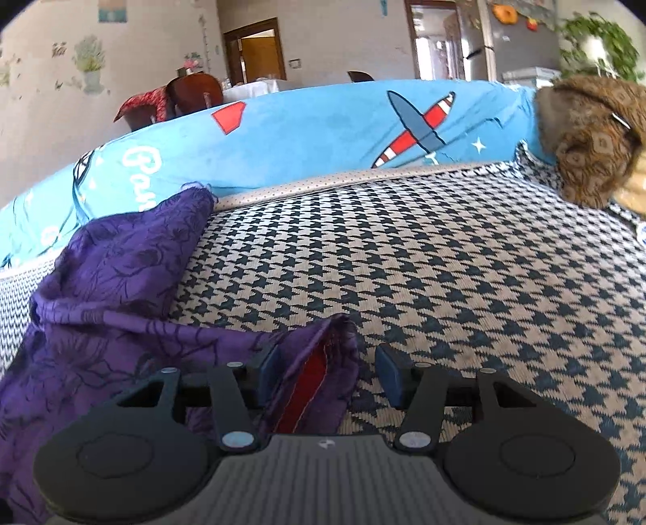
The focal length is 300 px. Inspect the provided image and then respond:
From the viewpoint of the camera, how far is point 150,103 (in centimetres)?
120.9

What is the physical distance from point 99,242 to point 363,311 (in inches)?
12.99

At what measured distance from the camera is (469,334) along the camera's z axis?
162 millimetres

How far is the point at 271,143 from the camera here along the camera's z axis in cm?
42.9

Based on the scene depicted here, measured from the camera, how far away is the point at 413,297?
0.656 ft

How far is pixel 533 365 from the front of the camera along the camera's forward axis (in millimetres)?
130

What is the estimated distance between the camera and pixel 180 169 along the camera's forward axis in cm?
42.9

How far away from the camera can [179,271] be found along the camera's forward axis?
0.250m

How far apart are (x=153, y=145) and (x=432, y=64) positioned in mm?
4407

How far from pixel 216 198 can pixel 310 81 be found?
12.595ft

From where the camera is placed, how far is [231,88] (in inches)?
61.31

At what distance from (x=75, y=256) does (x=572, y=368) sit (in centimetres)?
46.6

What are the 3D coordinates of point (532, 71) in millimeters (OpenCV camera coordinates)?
(1002, -1012, 926)

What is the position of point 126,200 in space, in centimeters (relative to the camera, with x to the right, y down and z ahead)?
(-35.2, -14.2, 43.5)

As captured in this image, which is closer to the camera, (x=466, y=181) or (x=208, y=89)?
(x=466, y=181)

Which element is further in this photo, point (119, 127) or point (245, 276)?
point (119, 127)

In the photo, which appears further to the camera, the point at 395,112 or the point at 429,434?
the point at 395,112

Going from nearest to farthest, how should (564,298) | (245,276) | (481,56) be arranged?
(564,298) < (245,276) < (481,56)

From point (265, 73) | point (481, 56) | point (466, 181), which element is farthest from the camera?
point (265, 73)

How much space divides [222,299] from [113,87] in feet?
7.059

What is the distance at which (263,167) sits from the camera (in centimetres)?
43.8

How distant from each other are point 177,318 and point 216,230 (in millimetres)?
159

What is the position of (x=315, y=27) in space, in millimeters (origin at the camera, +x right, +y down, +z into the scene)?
(-127, -3327, 2915)
